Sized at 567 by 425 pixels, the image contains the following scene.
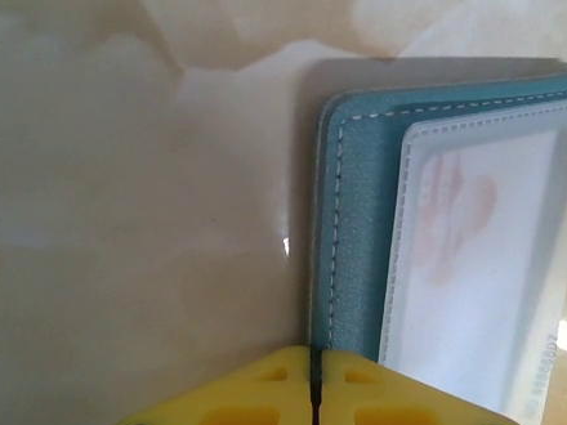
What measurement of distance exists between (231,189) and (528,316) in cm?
8.3

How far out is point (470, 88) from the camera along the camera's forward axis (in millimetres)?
88

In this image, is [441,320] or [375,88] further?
[441,320]

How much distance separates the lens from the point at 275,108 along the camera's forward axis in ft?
0.25

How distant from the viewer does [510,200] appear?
0.333 feet

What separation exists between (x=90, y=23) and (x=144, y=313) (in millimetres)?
43

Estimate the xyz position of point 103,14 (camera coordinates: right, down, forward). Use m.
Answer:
(-0.022, -0.024, 0.062)

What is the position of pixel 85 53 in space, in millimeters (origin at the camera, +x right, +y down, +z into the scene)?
(-24, -20, 63)

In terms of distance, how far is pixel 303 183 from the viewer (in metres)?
0.08

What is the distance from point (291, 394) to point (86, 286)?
1.31 inches

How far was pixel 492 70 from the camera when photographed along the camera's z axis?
0.299ft

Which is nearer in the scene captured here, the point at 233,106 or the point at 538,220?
the point at 233,106

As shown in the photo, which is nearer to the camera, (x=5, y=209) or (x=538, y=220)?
(x=5, y=209)

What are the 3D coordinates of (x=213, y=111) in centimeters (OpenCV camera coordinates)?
(-1.0, -1.4, 7.3)

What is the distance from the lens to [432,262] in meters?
0.10

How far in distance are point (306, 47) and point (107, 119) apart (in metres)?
0.03

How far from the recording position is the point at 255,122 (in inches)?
2.99

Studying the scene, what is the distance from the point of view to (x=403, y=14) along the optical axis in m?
0.08

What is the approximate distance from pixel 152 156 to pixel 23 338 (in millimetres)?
32

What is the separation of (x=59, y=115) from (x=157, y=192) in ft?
0.06

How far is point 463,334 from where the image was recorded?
111mm
